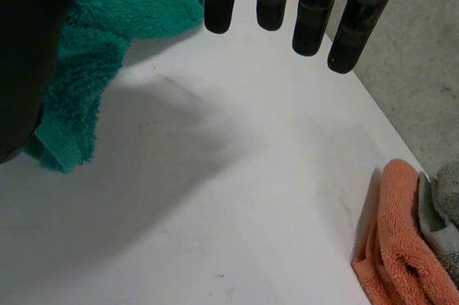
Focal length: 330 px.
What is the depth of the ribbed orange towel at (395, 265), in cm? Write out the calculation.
Physical size ~ 6.3 cm
Edge pixels: (359, 279), (431, 252)
Size in pixels = sqrt((431 - 359)**2 + (279 - 252)**2) = 77 px
Distance from the camera = focal length * physical size / size in pixels = 330 * 6.3 / 77 = 27.0 cm
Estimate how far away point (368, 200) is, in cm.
37.8
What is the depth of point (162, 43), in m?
0.272
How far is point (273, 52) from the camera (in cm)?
41.4
